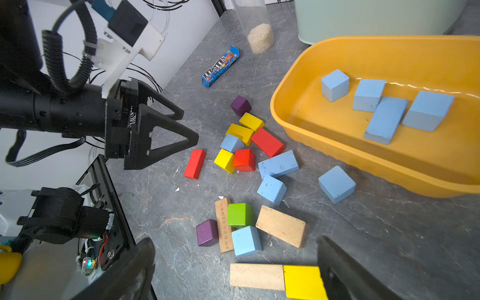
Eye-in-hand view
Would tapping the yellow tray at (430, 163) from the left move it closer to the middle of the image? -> no
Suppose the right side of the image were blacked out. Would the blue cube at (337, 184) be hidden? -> yes
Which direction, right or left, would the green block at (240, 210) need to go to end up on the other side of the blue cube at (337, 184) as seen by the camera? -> right
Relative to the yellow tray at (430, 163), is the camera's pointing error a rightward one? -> no
